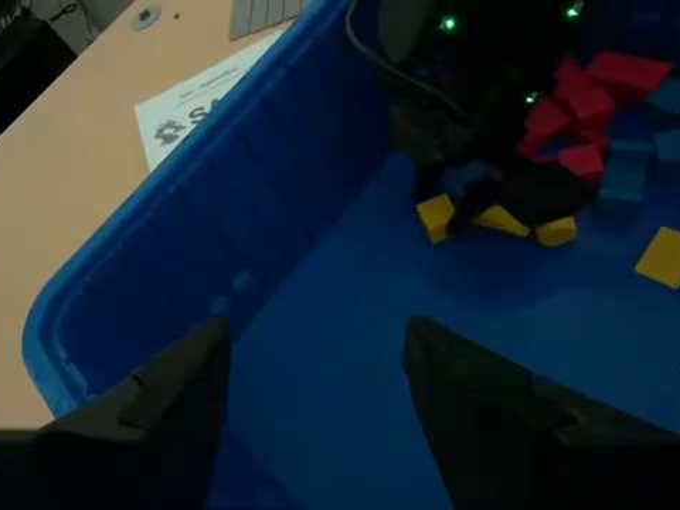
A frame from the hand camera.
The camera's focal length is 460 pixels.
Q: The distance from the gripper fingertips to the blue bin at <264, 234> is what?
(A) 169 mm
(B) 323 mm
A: B
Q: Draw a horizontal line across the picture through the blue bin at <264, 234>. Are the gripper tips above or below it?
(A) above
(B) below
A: B
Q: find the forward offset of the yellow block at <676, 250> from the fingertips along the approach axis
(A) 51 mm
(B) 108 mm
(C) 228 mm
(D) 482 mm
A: C
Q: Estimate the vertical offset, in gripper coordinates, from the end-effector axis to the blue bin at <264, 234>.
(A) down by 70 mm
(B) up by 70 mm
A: A
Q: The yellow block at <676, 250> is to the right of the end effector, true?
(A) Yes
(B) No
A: A
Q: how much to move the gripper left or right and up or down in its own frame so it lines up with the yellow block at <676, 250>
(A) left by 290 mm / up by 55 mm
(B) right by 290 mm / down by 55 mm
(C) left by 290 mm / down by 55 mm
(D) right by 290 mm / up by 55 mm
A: B
